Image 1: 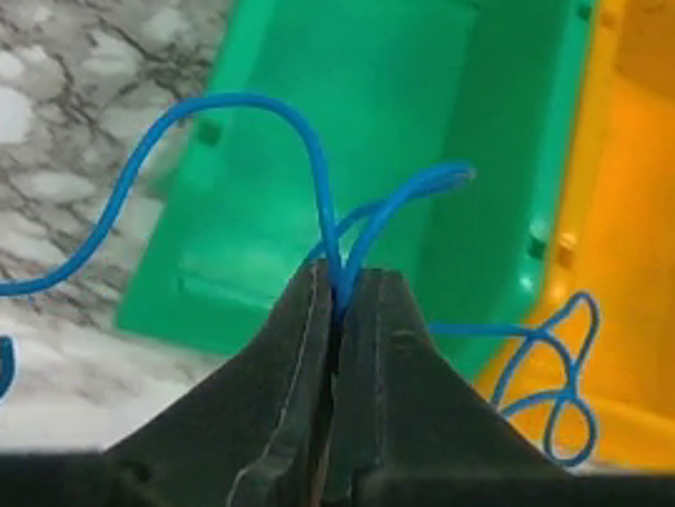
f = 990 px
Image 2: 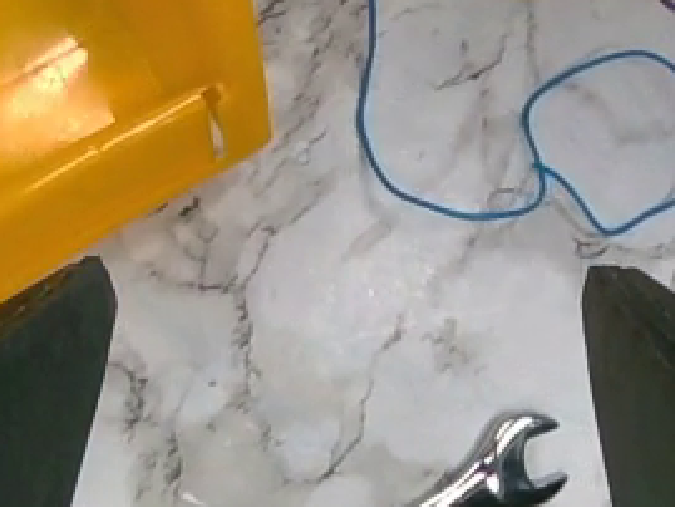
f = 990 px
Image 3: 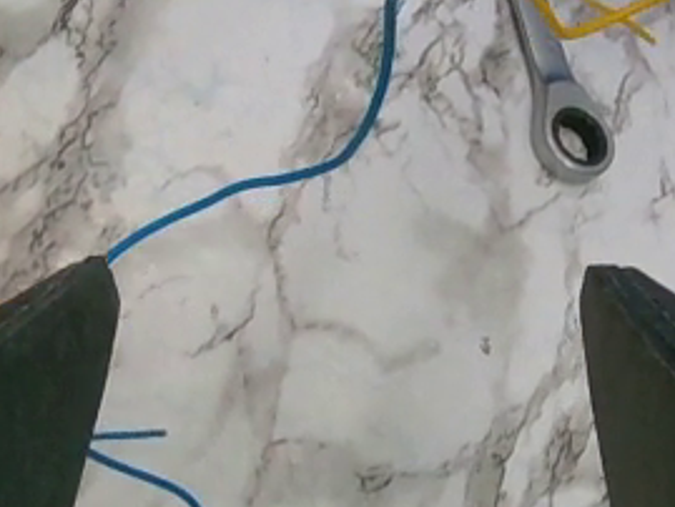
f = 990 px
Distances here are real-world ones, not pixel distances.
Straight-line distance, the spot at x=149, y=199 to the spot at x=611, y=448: 0.233m.
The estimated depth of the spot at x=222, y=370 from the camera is 0.330m.
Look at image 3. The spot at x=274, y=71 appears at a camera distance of 0.380m.
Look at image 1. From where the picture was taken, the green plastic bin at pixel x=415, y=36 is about 0.396m away.
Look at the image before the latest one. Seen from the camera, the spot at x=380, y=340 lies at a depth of 0.296m.
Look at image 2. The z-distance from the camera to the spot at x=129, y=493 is 0.271m.
